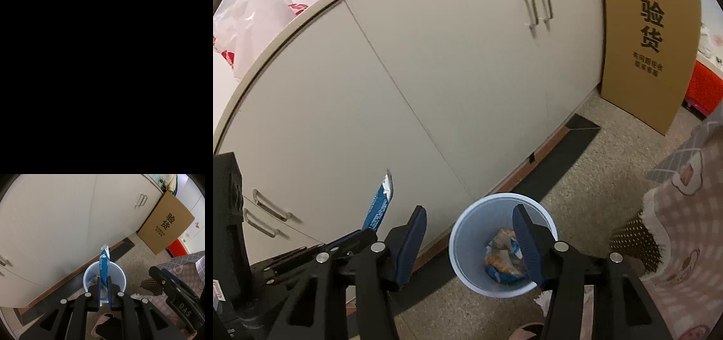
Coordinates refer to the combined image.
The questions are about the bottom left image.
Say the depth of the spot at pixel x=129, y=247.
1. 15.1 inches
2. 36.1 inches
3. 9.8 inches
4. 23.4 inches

2

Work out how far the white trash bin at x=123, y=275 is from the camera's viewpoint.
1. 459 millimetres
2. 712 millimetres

1

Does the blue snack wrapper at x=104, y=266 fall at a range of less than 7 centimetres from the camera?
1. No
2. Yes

1

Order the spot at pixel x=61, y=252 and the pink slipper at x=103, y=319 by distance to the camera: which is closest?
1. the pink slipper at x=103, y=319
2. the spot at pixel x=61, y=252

2

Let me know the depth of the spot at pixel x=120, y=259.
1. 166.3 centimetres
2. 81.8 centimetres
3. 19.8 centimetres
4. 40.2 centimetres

2

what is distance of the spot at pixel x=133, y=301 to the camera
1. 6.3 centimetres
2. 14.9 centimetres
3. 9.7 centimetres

1

